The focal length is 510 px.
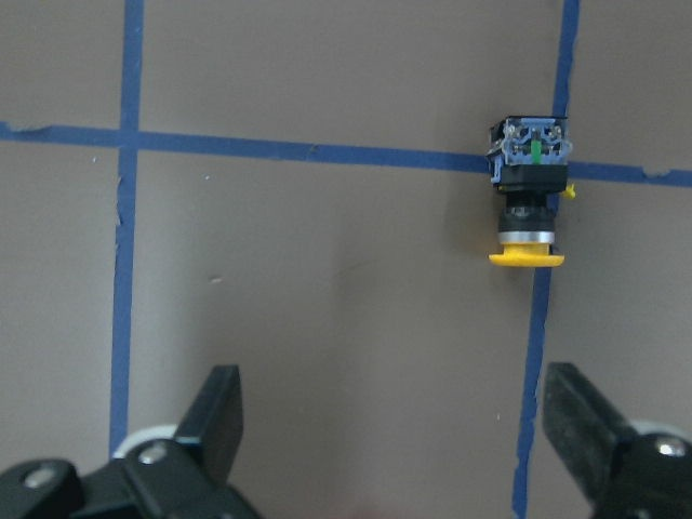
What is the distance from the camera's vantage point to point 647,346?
0.307 m

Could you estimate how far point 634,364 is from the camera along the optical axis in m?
0.307

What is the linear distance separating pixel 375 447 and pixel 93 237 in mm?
201

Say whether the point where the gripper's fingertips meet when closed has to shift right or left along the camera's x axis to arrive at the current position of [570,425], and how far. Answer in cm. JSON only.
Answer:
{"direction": "right", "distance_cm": 4.2}

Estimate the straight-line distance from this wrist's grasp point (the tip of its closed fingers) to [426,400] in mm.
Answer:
151

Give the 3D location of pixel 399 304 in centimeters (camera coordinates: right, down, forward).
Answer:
(2.6, 2.7, 29.4)

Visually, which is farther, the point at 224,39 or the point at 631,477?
the point at 224,39

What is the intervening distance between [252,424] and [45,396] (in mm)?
117

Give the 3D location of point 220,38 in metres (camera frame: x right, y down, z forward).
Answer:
(-0.073, -0.119, 0.275)

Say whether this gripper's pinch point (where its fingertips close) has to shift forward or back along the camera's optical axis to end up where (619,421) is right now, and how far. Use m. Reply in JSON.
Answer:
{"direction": "back", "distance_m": 0.047}

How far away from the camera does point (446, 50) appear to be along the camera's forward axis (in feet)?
0.930

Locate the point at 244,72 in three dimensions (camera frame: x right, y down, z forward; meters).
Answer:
(-0.060, -0.101, 0.277)

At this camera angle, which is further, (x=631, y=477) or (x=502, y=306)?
(x=502, y=306)

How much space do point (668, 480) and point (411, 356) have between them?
0.687ft

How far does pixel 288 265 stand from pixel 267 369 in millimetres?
61

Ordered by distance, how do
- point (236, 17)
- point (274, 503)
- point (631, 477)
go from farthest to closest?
point (274, 503), point (236, 17), point (631, 477)

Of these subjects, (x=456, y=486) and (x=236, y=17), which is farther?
(x=456, y=486)

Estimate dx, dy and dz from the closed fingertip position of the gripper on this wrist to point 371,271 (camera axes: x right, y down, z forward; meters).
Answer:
(-0.002, -0.031, 0.132)

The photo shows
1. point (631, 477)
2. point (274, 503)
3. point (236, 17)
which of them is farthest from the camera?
point (274, 503)

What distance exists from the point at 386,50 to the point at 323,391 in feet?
0.648

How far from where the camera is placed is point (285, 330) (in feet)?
0.954

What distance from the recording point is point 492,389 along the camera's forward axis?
302 mm

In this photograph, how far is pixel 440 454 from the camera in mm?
303

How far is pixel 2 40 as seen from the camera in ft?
0.877

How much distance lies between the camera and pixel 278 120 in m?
0.280

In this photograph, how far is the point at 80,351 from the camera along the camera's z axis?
0.932 ft
